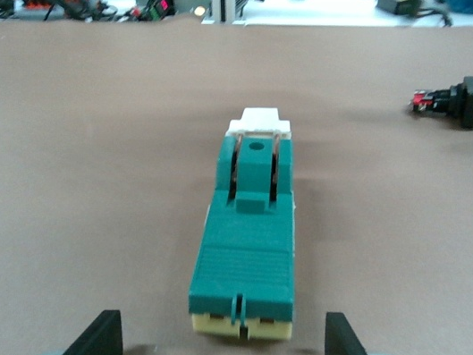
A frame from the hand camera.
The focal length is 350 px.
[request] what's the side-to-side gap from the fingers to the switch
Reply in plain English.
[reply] Estimate: 1.1 cm right.
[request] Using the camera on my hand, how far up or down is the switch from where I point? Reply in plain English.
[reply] Roughly 4.4 cm up.
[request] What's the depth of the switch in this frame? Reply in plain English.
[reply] Its depth is about 15.8 cm.
